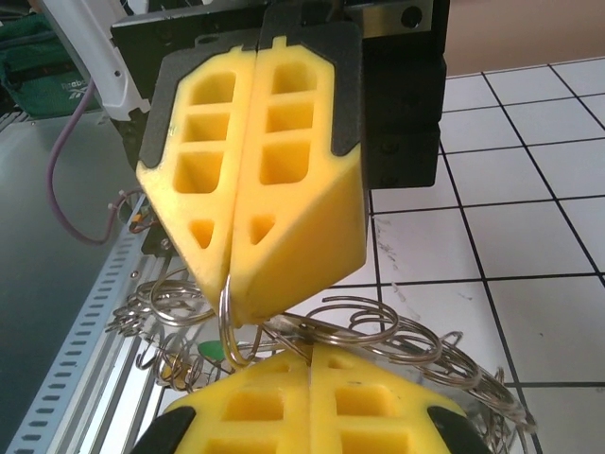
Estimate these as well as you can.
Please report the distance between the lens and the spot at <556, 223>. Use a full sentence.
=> The camera is separated from the spot at <556, 223> by 0.385 m.
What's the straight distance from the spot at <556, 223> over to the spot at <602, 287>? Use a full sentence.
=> The actual distance between the spot at <556, 223> and the spot at <602, 287> is close to 0.079 m.
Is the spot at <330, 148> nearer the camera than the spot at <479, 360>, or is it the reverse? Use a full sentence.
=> Between the spot at <330, 148> and the spot at <479, 360>, the one more in the foreground is the spot at <330, 148>.
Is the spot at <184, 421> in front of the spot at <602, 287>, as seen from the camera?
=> yes
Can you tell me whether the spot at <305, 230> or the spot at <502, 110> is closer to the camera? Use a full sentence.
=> Comparing how far the spot at <305, 230> and the spot at <502, 110> are from the camera, the nearer is the spot at <305, 230>.
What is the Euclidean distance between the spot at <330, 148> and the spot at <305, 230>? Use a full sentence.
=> The distance separating the spot at <330, 148> and the spot at <305, 230> is roughly 0.018 m.
